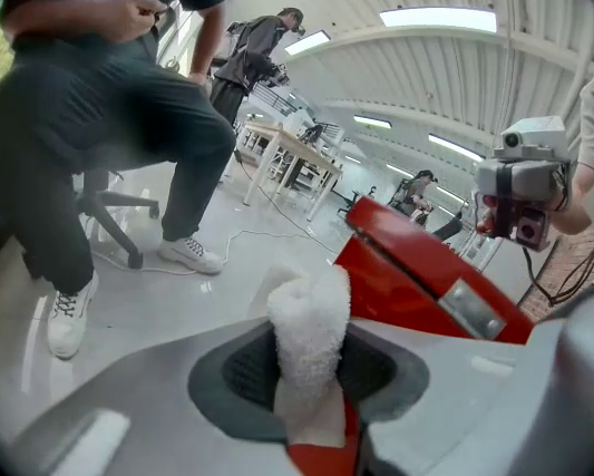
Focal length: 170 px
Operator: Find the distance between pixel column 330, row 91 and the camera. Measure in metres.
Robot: 3.568 m.
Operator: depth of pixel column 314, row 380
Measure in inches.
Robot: 3.5 in.
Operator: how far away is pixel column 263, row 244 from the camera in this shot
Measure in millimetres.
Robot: 1103 mm.
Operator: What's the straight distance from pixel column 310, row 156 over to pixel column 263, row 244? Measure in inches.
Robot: 46.6 in.
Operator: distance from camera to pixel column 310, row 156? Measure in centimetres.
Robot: 172.8 cm.
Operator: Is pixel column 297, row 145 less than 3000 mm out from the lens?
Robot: Yep.
